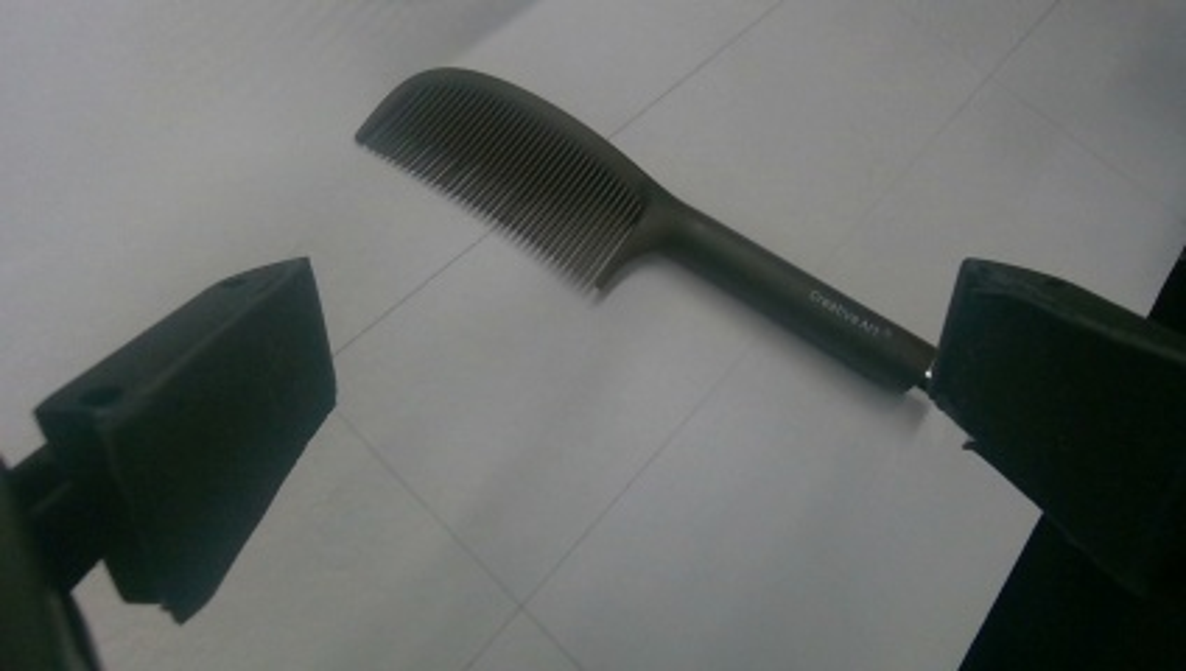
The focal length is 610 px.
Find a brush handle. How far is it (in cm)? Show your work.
Pixel: (851, 331)
Edge pixels: (784, 325), (812, 277)
Apparent size = sqrt((812 - 784)^2 + (325 - 277)^2) = 56 px
True size: about 1.8 cm
Distance = focal length * true size / apparent size = 610 * 1.8 / 56 = 19.6 cm
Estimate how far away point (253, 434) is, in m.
0.071
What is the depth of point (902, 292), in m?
0.225
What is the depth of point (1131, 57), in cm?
29.7
